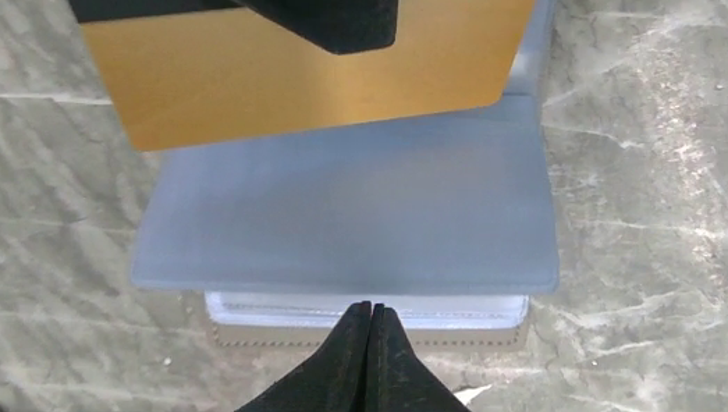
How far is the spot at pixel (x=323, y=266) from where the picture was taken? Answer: 5.3 inches
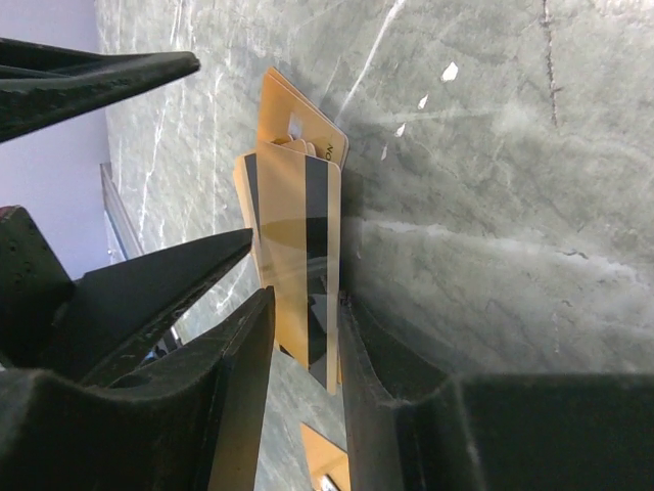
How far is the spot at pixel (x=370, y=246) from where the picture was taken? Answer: 5.4 inches
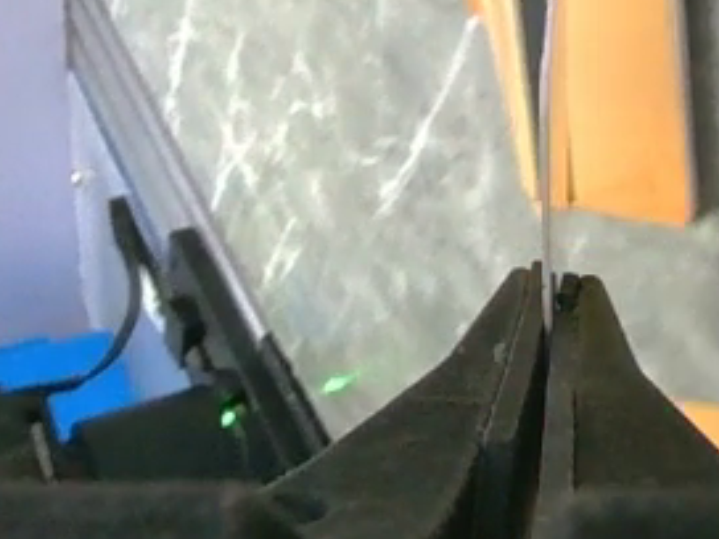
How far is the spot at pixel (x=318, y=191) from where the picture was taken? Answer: 14.6 inches
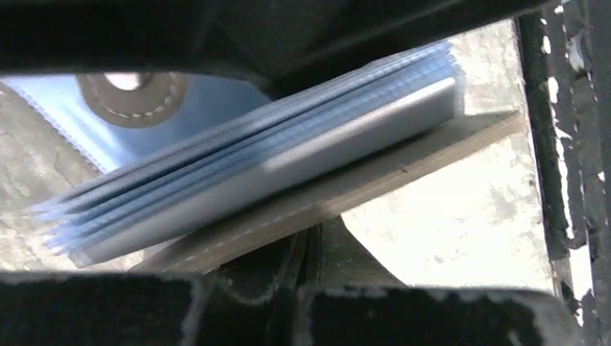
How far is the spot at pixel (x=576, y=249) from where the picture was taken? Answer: 7.9 inches
